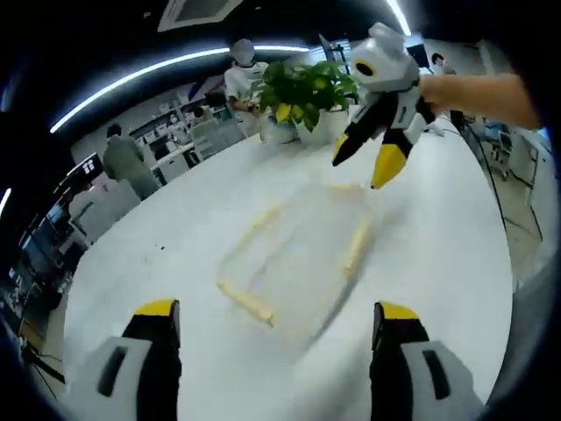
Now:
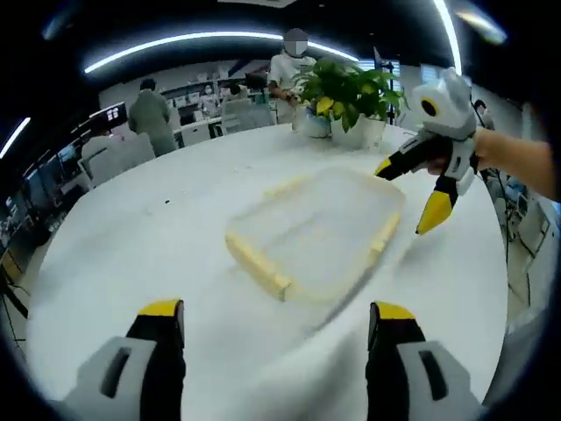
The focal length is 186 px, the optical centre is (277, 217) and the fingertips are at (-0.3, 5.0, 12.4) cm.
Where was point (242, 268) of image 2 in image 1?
[236, 306]
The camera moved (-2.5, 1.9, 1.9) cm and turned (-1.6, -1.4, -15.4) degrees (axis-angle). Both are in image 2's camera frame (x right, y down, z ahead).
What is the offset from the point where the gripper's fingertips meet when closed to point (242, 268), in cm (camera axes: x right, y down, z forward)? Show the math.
Same point in image 1: (236, 306)
Lens distortion: too large to triangulate
Estimated depth: about 19.6 cm
Right of the camera: about -3.9 cm
Down from the camera: about 5.7 cm
From the fingertips = (right, down, depth) - fingertips = (-3.9, 5.7, 19.6) - (-0.3, 5.0, 12.4) = (-3.6, 0.7, 7.2) cm
If I closed now, would that point be between the fingertips? no
